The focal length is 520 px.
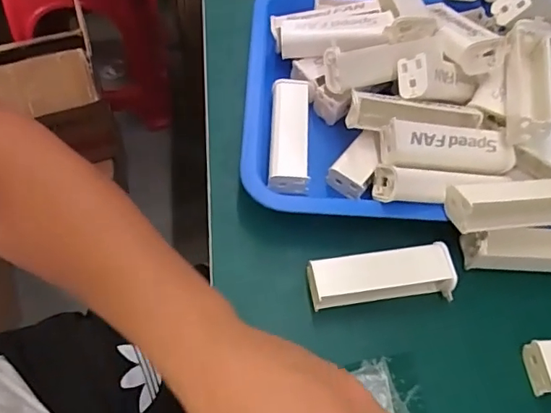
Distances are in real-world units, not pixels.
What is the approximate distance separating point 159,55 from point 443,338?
98.6cm

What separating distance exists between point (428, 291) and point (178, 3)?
855 millimetres

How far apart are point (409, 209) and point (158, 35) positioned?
2.938ft

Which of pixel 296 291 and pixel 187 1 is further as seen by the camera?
pixel 187 1

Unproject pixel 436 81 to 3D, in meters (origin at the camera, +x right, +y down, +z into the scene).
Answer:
(0.129, -0.101, 0.419)

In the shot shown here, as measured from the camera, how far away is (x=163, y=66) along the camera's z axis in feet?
3.98

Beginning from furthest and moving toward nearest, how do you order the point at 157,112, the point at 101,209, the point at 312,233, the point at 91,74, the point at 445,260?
the point at 157,112 → the point at 91,74 → the point at 312,233 → the point at 445,260 → the point at 101,209

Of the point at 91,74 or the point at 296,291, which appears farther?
the point at 91,74

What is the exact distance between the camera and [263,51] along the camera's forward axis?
484 millimetres

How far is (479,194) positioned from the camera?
1.228 ft

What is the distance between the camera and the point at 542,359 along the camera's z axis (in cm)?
35.7

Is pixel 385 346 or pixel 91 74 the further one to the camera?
pixel 91 74

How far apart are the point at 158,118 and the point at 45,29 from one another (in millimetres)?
350

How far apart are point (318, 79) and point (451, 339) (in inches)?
9.47

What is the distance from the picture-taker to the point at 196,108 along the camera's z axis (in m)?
1.32

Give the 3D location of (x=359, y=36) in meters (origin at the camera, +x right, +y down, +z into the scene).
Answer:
(0.074, -0.150, 0.458)

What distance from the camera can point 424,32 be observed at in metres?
0.45

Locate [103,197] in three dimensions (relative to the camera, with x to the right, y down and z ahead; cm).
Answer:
(-10.8, -0.6, 32.8)

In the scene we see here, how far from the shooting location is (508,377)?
14.85 inches

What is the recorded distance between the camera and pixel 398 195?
15.30 inches

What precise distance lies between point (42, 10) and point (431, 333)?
997 mm

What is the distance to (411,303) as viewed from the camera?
395 mm

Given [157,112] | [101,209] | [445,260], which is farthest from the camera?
[157,112]
